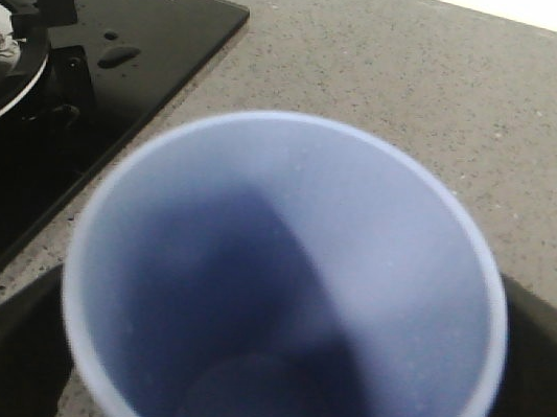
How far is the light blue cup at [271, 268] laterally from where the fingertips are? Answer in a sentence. Seen from the wrist camera, the light blue cup at [271, 268] is offset from the fingertips by 0.2 cm to the left.
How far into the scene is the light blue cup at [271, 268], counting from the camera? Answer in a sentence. The distance from the camera to the light blue cup at [271, 268] is 15.1 cm.
